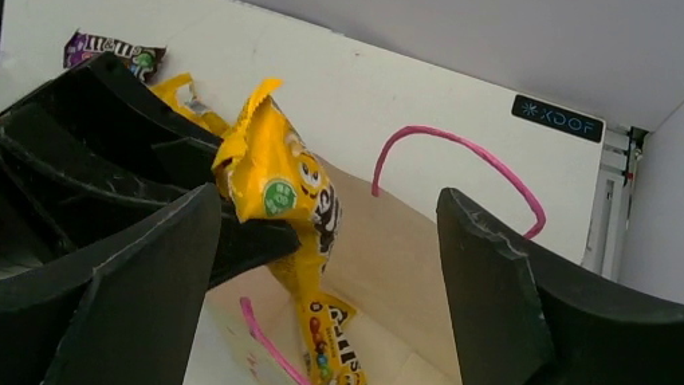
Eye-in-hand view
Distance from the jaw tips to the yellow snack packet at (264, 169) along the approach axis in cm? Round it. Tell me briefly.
Around 3 centimeters forward.
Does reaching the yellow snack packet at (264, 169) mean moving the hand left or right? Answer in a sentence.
Pretty sure it's left.
